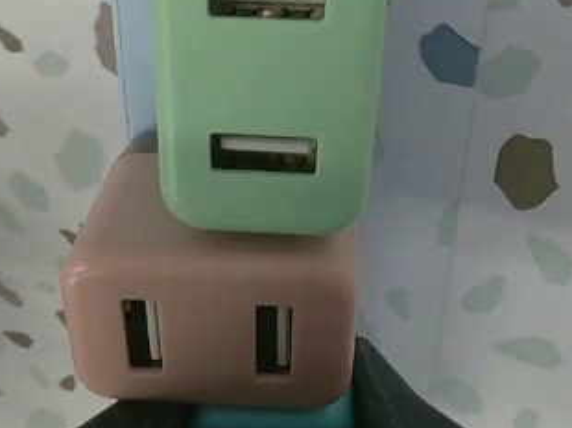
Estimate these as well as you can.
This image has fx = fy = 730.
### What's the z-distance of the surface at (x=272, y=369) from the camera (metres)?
Around 0.100 metres.

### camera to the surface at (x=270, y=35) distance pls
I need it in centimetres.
Around 8.0 centimetres.

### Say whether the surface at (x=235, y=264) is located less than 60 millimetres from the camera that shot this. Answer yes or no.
No.

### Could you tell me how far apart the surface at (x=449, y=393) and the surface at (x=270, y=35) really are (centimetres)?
Around 15.7 centimetres.

